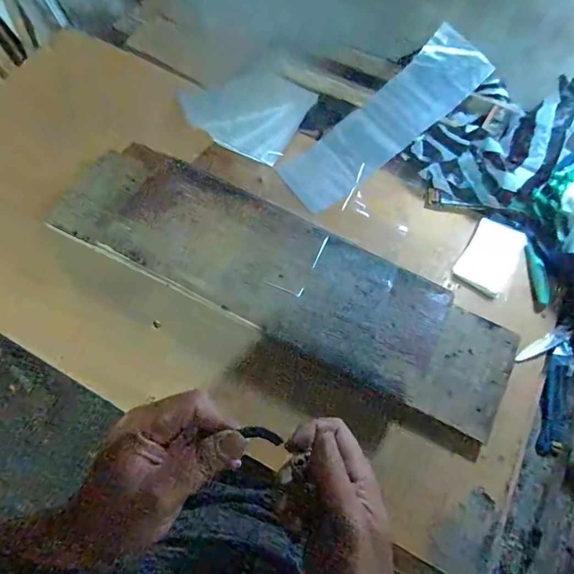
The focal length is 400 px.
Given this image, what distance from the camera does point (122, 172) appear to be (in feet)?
2.118

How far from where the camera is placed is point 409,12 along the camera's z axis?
66.9cm

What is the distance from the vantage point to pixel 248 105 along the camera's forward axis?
2.368 ft

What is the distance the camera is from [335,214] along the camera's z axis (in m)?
0.668

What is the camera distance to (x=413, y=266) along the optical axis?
647 millimetres

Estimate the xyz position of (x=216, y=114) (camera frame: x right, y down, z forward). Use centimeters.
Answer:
(-12.2, -30.1, 70.0)

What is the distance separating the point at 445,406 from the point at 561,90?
1.665 feet

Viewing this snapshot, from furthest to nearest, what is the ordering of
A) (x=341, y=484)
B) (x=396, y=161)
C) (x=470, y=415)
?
(x=396, y=161) → (x=470, y=415) → (x=341, y=484)

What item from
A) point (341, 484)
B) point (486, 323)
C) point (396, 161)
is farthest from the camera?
point (396, 161)

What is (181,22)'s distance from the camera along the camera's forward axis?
2.872 feet

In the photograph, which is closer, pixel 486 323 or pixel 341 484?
pixel 341 484

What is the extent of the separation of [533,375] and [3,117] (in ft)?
3.091

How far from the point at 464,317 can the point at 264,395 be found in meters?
0.311

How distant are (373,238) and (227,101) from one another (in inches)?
14.12

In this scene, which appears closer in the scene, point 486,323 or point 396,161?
point 486,323

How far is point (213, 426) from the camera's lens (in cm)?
26.8

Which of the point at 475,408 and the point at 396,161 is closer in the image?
the point at 475,408

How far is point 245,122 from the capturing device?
70.6cm

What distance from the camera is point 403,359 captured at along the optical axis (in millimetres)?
525

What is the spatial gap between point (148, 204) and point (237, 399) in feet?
1.037

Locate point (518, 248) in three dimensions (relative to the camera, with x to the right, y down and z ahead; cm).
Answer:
(36.9, -6.1, 64.0)

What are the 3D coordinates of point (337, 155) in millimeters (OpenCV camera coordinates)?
(88, -227, 692)

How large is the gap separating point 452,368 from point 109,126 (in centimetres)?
75.6
